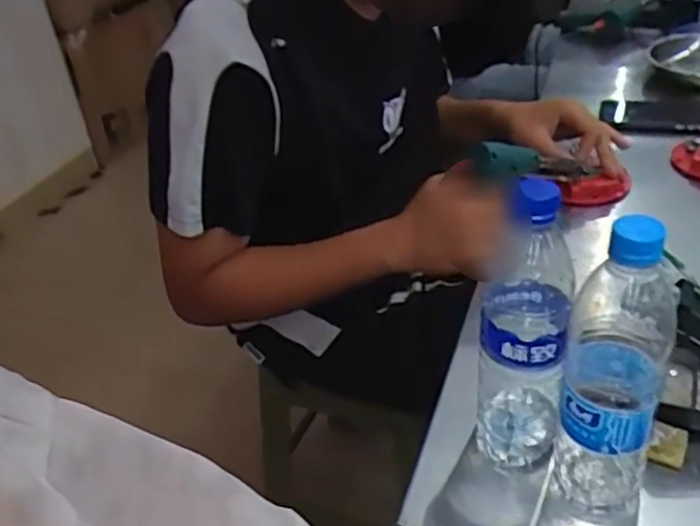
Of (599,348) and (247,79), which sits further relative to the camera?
(247,79)

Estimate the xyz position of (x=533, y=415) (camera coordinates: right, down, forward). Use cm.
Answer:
(15.2, 12.7, 57.6)

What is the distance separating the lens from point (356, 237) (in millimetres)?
777

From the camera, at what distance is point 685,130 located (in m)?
0.958

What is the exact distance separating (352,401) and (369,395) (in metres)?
0.039

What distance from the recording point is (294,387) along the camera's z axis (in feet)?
3.397

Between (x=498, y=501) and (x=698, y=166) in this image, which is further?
(x=698, y=166)

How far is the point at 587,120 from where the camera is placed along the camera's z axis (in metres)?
0.854

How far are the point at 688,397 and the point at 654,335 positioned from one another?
0.074 m

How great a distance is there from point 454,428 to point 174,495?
0.343m

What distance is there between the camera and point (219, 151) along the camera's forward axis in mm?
985

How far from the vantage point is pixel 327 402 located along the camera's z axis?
3.393ft

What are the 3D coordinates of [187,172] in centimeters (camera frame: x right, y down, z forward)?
(-17.9, -10.0, 76.5)

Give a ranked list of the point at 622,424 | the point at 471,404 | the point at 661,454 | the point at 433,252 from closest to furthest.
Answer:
the point at 622,424, the point at 661,454, the point at 471,404, the point at 433,252

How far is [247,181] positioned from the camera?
3.415 feet

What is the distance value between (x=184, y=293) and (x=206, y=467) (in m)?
0.549

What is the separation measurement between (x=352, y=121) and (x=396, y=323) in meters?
0.263

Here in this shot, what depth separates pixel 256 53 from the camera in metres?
0.753

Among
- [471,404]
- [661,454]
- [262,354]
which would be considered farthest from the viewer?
[262,354]

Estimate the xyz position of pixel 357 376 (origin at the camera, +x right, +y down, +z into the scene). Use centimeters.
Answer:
(1.0, 15.7, 96.3)

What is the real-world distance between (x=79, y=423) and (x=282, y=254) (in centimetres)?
54.2

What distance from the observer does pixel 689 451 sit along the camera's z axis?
55.6 centimetres

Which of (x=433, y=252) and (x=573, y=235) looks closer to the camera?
(x=433, y=252)
